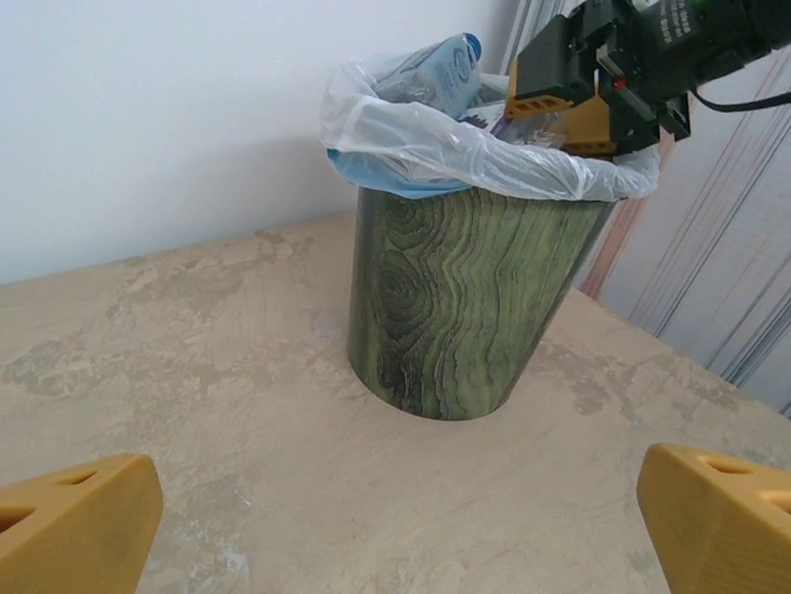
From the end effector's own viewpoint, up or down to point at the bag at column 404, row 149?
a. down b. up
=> b
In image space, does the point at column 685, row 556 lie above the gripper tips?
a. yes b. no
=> b
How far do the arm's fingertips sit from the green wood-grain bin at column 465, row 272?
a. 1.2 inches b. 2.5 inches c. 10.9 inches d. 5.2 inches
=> c
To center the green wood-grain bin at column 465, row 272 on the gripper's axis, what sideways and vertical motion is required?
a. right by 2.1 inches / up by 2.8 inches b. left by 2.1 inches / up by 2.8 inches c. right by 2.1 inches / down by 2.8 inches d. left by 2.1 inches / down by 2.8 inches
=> c
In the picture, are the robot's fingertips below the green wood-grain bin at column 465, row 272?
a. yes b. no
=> a
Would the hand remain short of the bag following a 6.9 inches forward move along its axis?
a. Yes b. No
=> a
